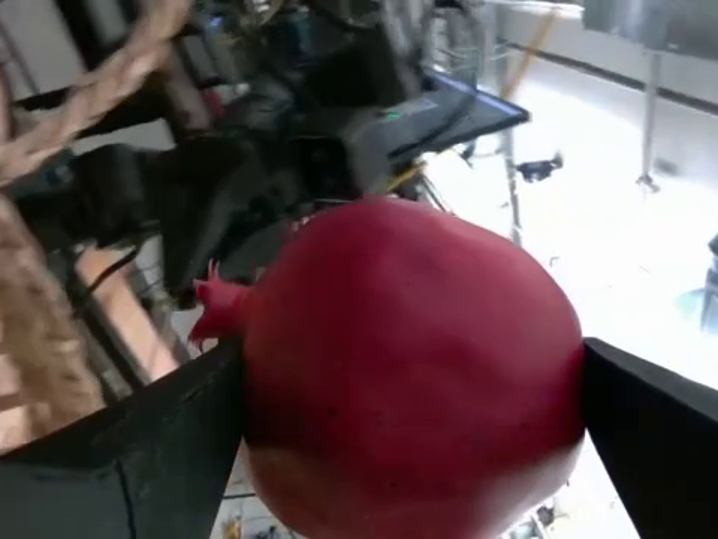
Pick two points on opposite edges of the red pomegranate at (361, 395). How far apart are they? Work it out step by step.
Actual size ≈ 7.0 cm
Endpoints: (246, 445), (570, 305)
Apparent size = sqrt((570 - 246)^2 + (445 - 305)^2) = 353 px
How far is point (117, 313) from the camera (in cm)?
61.0
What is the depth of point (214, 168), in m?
0.240
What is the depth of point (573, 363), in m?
0.094
